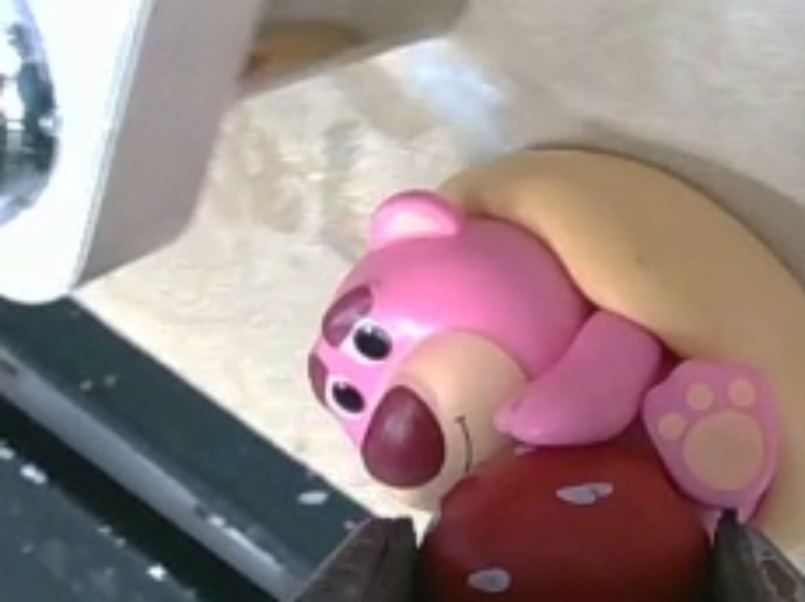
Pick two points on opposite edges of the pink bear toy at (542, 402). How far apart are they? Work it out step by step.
Physical size ≈ 5.2 cm
Edges: (333, 297), (755, 509)
Size in the image = √((755 - 333)² + (509 - 297)²) = 472 px
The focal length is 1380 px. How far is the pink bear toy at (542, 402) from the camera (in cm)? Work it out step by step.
Depth = focal length · physical size / size in the image = 1380 · 5.2 / 472 = 15.2 cm
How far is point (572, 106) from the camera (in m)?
0.166
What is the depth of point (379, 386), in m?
0.150
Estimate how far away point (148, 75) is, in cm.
11.2
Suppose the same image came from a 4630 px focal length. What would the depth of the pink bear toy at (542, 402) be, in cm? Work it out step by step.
Depth = focal length · physical size / size in the image = 4630 · 5.2 / 472 = 51.0 cm
